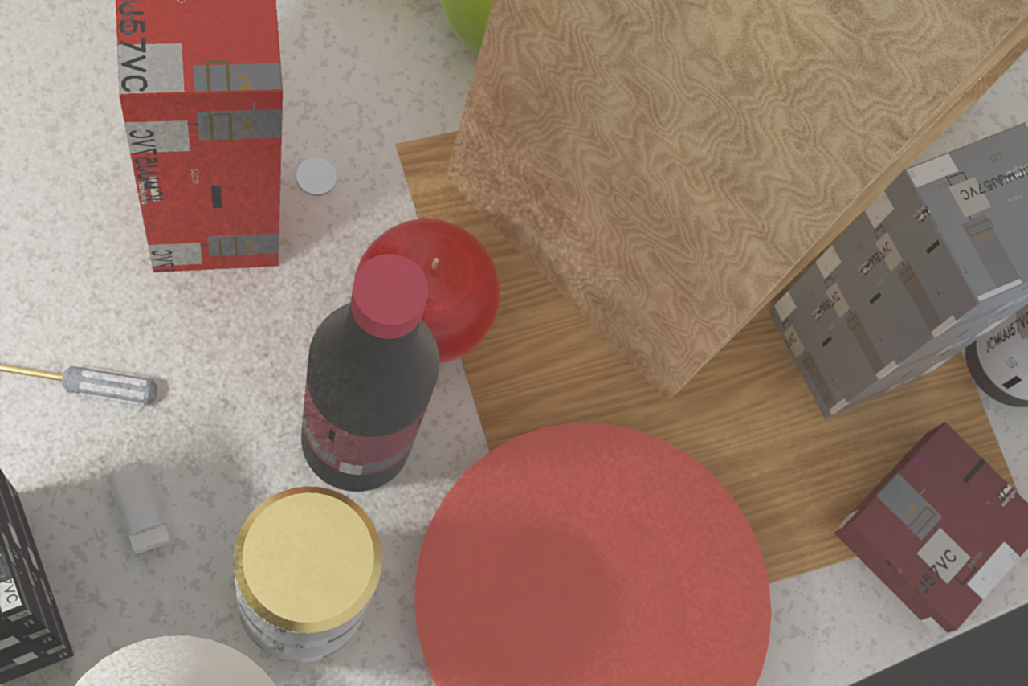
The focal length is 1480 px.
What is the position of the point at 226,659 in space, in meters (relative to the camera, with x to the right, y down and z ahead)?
(-0.101, 0.112, 0.522)

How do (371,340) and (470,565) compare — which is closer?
(371,340)

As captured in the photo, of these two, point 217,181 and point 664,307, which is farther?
point 664,307

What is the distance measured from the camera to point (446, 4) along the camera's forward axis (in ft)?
2.791

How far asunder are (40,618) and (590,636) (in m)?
0.288

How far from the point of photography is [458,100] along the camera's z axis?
0.880 m

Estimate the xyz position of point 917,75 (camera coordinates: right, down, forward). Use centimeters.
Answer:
(13.6, -9.1, 50.1)

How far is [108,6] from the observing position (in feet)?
2.831

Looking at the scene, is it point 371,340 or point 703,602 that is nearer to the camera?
point 371,340

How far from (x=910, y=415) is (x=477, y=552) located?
0.884ft

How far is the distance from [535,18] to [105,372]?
30.1cm

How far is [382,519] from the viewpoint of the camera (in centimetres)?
79.3

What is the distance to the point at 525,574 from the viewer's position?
79.0cm

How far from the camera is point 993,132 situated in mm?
932

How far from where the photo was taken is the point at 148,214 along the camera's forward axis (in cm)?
74.1

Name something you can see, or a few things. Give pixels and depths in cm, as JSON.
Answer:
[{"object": "coin", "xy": [316, 176], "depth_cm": 84.8}]

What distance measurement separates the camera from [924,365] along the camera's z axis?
81.6 cm

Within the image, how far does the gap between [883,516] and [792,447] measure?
0.066 meters
